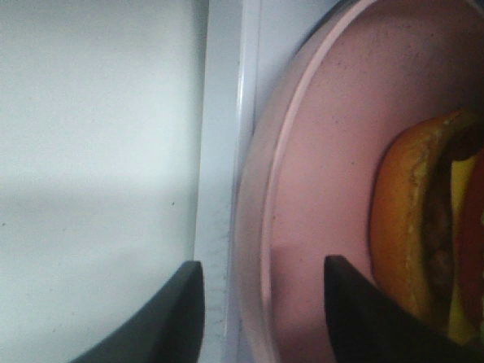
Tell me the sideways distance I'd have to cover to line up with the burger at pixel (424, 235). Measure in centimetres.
right by 7.3

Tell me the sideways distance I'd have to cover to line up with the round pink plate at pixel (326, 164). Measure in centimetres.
right by 3.1

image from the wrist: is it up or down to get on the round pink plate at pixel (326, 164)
up

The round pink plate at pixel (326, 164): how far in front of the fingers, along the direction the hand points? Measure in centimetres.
7.3

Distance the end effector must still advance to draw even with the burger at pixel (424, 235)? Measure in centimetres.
5.6

